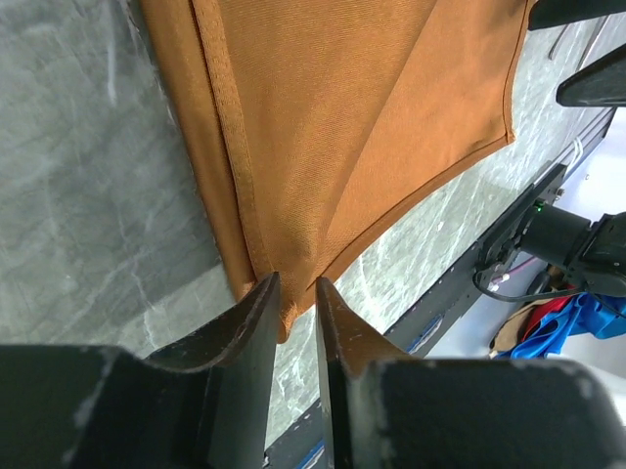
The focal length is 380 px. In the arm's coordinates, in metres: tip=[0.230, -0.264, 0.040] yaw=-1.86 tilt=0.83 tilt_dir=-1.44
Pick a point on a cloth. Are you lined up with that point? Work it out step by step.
Cloth: at (327, 112)
Going straight down, the gripper lands at: (268, 263)
Error right in the image: about 0.036 m
Error up in the image: about 0.055 m
Image right, in the arm's axes = (cos(yaw), sin(yaw)) = (cos(-1.86), sin(-1.86)) = (-0.285, -0.958)
Image up, in the arm's axes = (-sin(yaw), cos(yaw)) = (0.958, -0.285)
Move = error right * image right + error up * image up = 0.036 * (-0.285, -0.958) + 0.055 * (0.958, -0.285) = (0.042, -0.050) m
Target = tip + move = (0.230, -0.264) + (0.042, -0.050) = (0.272, -0.314) m
Length of the move = sqrt(0.042^2 + (-0.050)^2) = 0.065 m
Lined up (within 0.02 m)? 0.065 >= 0.02, so no
